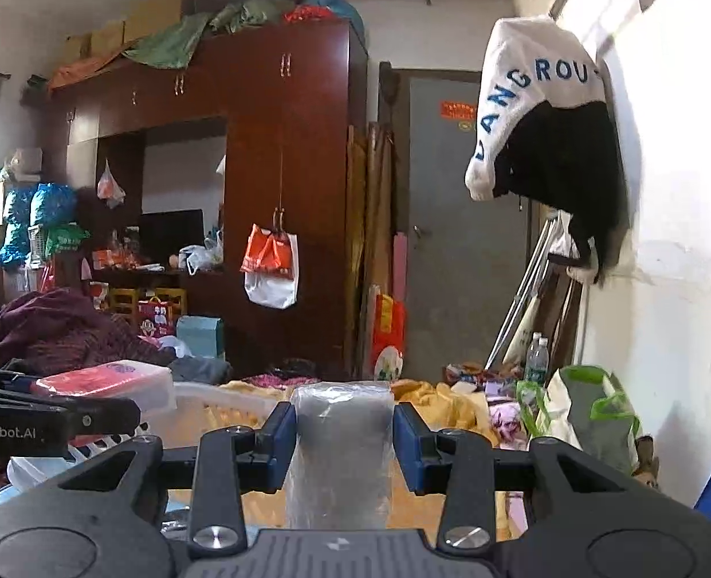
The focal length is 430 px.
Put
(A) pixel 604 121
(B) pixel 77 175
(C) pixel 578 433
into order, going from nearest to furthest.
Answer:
(C) pixel 578 433, (A) pixel 604 121, (B) pixel 77 175

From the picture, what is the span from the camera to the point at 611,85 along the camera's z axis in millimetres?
1060

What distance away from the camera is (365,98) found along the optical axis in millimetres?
2733

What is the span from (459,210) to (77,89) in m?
3.174

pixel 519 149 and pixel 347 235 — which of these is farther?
pixel 347 235

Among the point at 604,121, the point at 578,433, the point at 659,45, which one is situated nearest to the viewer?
the point at 578,433

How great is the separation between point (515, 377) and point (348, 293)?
1184 millimetres

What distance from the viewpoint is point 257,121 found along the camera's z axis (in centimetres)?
244.6

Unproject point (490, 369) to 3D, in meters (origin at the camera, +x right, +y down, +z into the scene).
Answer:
(0.596, 0.349, 1.795)

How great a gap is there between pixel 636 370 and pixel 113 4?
4.321m

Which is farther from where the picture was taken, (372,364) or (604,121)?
(372,364)

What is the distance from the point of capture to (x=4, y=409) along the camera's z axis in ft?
0.354

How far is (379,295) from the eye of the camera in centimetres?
261.5

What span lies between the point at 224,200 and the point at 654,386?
95.72 inches

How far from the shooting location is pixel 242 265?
2562 mm

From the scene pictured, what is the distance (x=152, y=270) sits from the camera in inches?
107.50

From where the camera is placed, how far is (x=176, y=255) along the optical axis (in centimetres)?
284.9

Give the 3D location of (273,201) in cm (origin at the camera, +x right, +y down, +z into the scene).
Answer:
(-48.4, -52.3, 248.1)

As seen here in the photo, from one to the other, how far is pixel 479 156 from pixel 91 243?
2.916 meters

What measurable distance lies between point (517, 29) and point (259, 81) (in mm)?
1803

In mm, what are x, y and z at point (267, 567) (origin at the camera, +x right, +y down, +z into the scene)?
(-12, 37, 48)

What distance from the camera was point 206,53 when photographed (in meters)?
2.453

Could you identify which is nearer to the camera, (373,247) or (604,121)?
(604,121)
